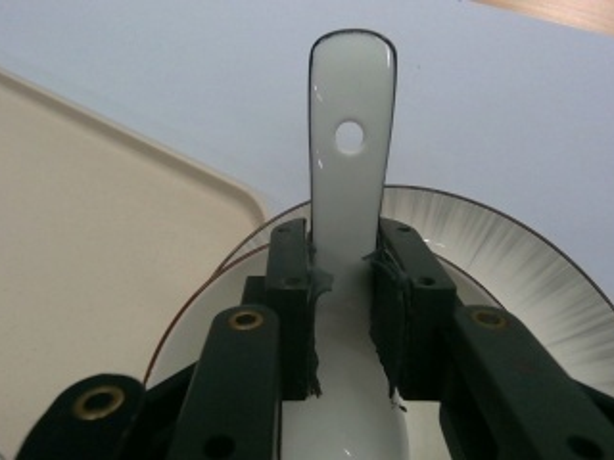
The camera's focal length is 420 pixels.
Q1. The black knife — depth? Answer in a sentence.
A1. I don't see a black knife.

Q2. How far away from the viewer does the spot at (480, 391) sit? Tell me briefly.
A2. Depth: 5.9 cm.

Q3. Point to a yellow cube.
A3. I can't spot any yellow cube.

